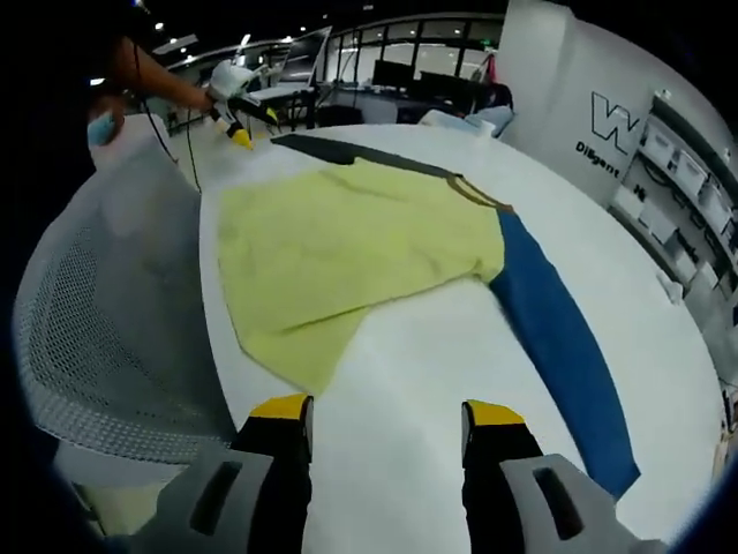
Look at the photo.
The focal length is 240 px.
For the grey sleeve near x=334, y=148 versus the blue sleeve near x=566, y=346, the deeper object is the grey sleeve.
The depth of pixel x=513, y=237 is thirty-one centimetres.
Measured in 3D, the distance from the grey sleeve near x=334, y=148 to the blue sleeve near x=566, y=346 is fifty-five centimetres.
